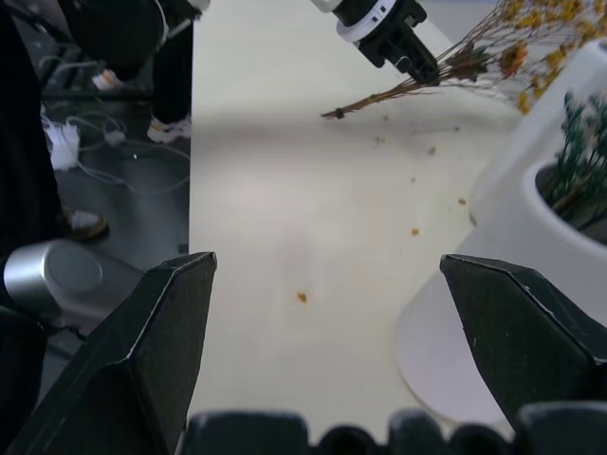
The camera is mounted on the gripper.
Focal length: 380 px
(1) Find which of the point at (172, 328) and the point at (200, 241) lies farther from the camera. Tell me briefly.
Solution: The point at (200, 241) sits farther back.
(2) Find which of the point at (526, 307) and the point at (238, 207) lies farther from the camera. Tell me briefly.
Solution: The point at (238, 207) sits farther back.
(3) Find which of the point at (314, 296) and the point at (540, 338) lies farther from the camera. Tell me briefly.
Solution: The point at (314, 296) sits farther back.
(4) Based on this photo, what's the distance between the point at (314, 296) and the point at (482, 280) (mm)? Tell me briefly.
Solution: ~178 millimetres
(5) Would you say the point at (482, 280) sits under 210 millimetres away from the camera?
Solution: Yep
